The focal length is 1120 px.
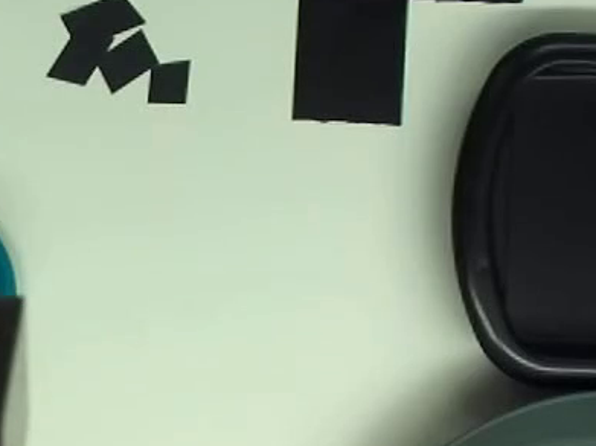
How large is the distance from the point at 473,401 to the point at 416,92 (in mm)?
147

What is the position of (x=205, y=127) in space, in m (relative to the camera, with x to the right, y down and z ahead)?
(-0.044, -0.046, 0.529)

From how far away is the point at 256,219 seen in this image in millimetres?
533

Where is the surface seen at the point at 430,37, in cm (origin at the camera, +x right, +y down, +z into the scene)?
(6.0, -8.7, 53.9)

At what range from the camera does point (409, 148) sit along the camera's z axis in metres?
0.540

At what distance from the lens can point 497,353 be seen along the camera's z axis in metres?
0.529

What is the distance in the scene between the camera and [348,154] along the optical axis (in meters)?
0.537

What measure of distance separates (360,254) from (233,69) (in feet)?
0.348

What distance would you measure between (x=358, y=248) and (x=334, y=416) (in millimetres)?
80

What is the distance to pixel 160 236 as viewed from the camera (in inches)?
20.78

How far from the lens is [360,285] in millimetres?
540

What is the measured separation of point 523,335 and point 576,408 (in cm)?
3.8

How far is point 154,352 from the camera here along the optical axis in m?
0.529

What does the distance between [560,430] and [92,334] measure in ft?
0.701

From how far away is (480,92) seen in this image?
0.529m

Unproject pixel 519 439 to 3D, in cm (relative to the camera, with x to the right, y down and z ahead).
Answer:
(9.5, 9.5, 52.1)

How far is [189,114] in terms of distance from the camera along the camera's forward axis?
528 millimetres

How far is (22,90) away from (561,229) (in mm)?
257
